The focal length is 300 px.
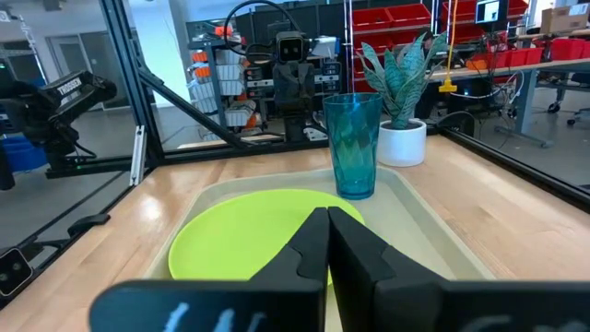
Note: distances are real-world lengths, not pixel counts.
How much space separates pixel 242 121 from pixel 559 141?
2.895m

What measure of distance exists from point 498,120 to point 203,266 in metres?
3.955

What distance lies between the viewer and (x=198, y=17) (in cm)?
361.2

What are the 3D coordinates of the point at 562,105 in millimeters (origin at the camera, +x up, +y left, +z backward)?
(732, -3172, -3496)

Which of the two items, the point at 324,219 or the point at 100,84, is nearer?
the point at 324,219

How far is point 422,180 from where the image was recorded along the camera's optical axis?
507 mm

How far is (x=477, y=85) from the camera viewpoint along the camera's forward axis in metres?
2.890

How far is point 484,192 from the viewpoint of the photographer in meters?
0.443

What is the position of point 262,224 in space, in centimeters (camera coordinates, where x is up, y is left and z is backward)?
(-7.8, 4.7, -40.2)

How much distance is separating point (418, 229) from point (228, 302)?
1.256 ft

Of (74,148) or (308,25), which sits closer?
(74,148)

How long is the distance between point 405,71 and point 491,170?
0.754 ft

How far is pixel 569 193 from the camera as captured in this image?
38.9 centimetres

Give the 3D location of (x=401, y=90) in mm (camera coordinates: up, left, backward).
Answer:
(137, -189, -533)

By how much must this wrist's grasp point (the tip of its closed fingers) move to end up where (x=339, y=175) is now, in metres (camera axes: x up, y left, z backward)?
(0.005, -0.056, -0.350)

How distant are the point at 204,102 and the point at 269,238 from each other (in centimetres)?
178.0

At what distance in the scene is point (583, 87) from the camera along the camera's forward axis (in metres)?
2.785

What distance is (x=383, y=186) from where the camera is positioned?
19.59 inches

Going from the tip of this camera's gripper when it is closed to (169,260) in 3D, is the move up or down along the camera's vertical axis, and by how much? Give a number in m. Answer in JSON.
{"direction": "down", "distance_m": 0.080}

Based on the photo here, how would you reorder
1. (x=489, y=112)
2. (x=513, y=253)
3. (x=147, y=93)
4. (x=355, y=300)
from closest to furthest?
(x=355, y=300), (x=513, y=253), (x=147, y=93), (x=489, y=112)

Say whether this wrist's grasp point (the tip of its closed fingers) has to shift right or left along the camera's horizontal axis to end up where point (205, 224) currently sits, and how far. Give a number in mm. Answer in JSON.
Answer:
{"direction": "left", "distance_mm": 133}

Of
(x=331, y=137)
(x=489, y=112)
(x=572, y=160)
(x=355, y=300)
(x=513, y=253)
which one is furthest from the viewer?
(x=489, y=112)

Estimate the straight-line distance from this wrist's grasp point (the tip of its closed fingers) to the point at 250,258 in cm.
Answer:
25.2

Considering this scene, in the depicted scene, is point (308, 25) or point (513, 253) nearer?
point (513, 253)

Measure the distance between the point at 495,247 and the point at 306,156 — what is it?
16.40 inches

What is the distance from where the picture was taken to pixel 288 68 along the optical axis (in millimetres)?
560

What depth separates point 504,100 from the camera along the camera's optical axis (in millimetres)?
3263
